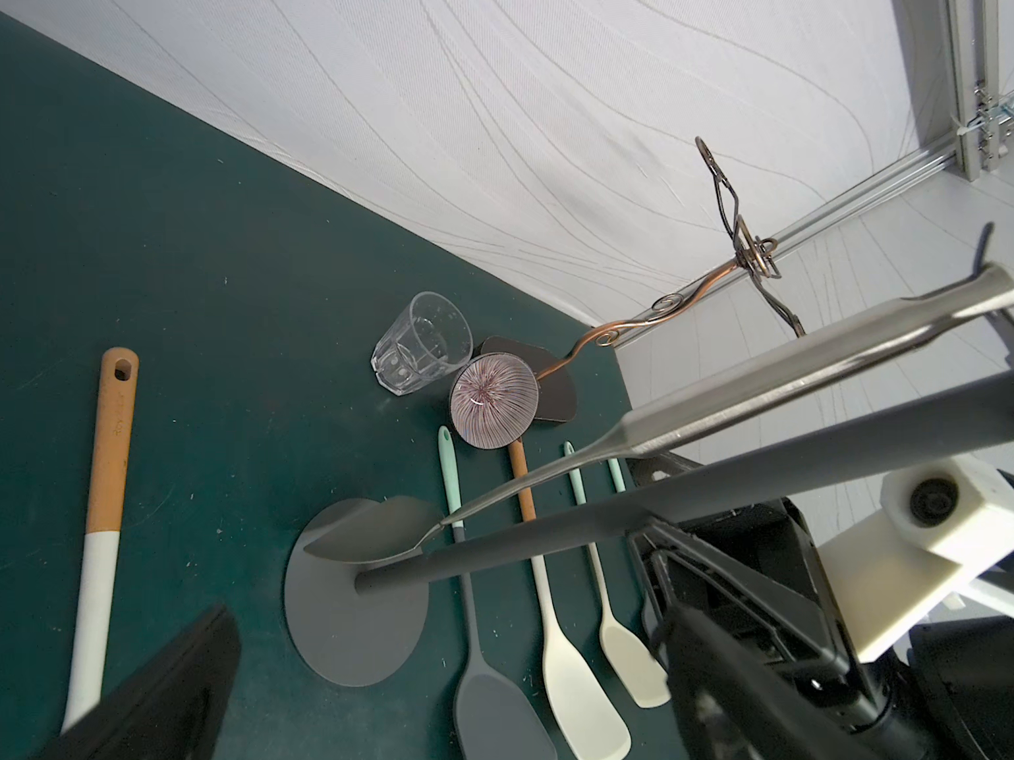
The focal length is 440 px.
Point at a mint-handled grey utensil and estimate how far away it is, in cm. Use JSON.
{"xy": [508, 747], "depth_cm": 39.7}
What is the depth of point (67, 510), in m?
0.280
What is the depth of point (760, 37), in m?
0.482
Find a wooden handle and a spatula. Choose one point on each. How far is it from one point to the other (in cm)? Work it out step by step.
Wooden handle: pixel (117, 380), depth: about 31.5 cm
Spatula: pixel (644, 679), depth: about 51.9 cm
Gap in the image plane: about 56.9 cm
Depth gap = 51.9 - 31.5 = 20.4 cm
Distance = sqrt(gap in the image plane^2 + depth gap^2) = sqrt(56.9^2 + 20.4^2) = 60.4 cm
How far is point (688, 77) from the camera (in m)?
0.514
